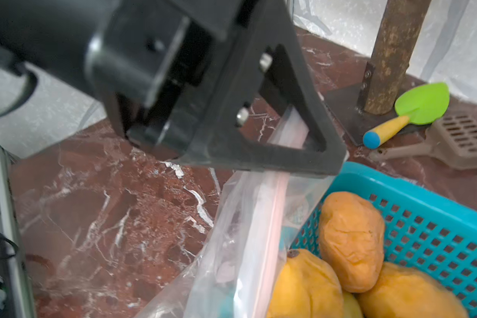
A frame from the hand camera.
Question: Suppose two grippers wait at opposite side edges of the image. Which one, left or right, has the shorter reach to the corner potato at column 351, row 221?
(a) right
(b) left
Answer: a

Question: Suppose a half-photo thumbnail must exclude the corner potato. Which half, right or left, should it show?
(a) left
(b) right
Answer: a

